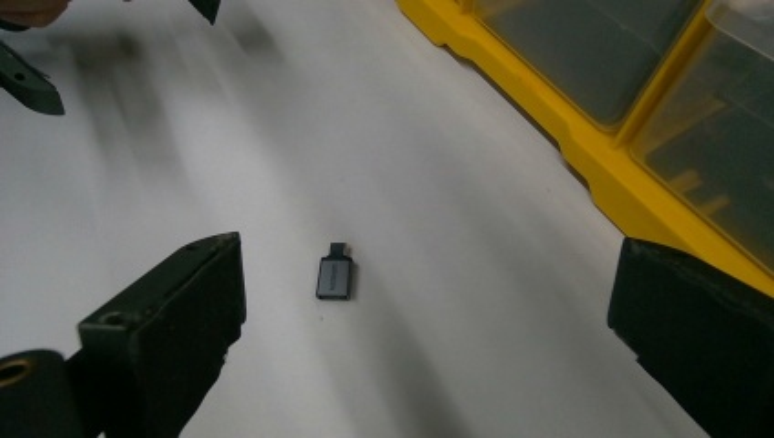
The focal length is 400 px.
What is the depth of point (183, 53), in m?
0.271
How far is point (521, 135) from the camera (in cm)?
22.1
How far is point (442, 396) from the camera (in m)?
0.155
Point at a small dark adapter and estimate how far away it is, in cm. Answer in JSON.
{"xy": [334, 278], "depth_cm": 17.5}
